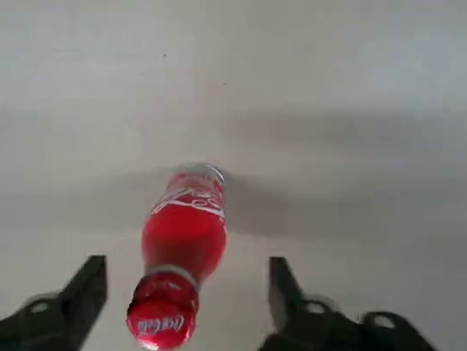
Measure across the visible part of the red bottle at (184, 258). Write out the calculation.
Physical size ≈ 4.2 cm
Edge pixels: (142, 244), (214, 268)
Apparent size = √((214 − 142)² + (268 − 244)²) = 76 px
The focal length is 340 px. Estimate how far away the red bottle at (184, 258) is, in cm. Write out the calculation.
Depth = focal length × physical size ÷ apparent size = 340 × 4.2 ÷ 76 = 18.8 cm
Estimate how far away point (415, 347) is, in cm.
8.4
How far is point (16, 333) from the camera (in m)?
0.092
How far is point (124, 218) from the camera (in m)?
0.324
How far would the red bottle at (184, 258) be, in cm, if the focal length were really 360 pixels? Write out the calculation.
Depth = focal length × physical size ÷ apparent size = 360 × 4.2 ÷ 76 = 19.9 cm
